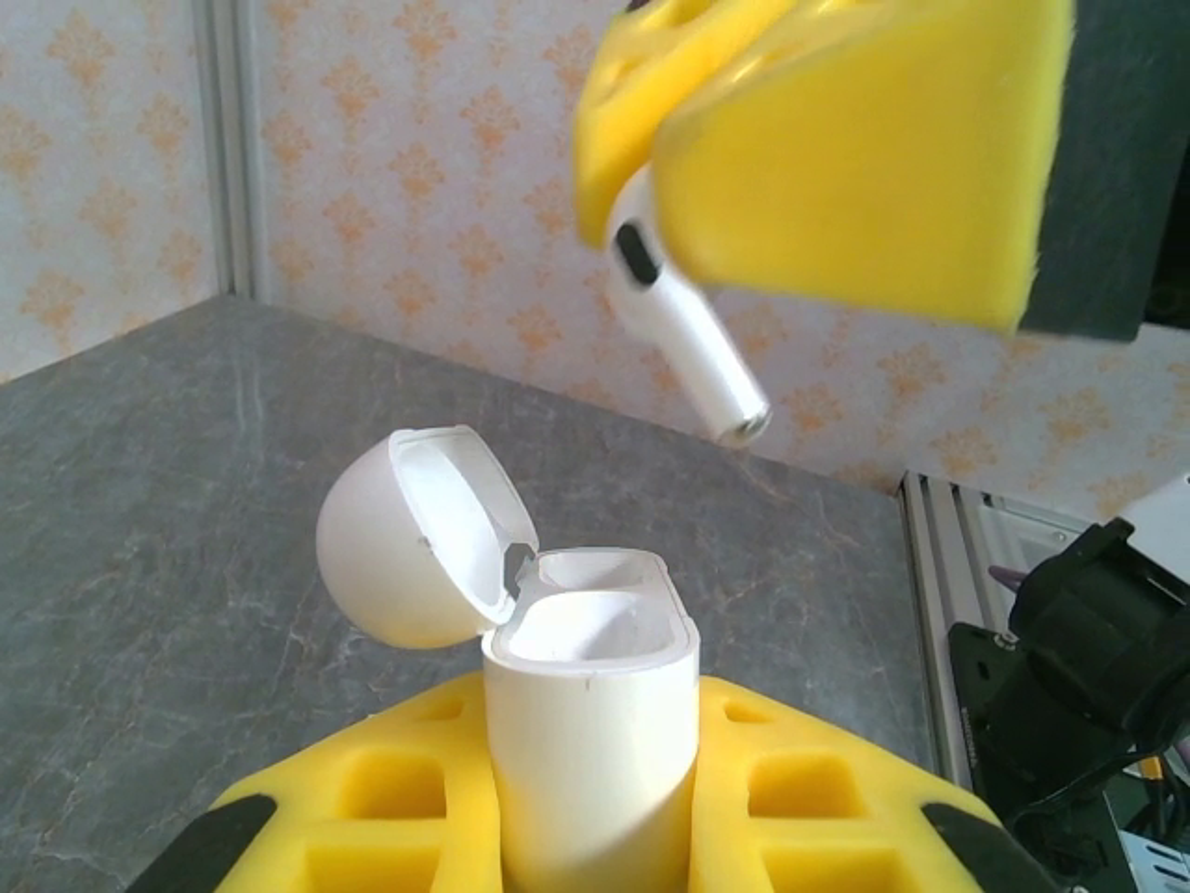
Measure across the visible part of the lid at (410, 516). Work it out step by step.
True size ≈ 2.0 cm
Edges: (375, 447), (470, 636)
Apparent size = √((470 - 375)² + (636 - 447)²) = 212 px
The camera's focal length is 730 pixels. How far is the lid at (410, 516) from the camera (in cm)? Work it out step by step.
Distance = focal length × true size / apparent size = 730 × 2.0 / 212 = 6.9 cm
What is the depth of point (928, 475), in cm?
69.2
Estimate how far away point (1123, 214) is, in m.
0.077
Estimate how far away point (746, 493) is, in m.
0.616
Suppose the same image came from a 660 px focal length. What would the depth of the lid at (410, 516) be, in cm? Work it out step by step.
Distance = focal length × true size / apparent size = 660 × 2.0 / 212 = 6.2 cm
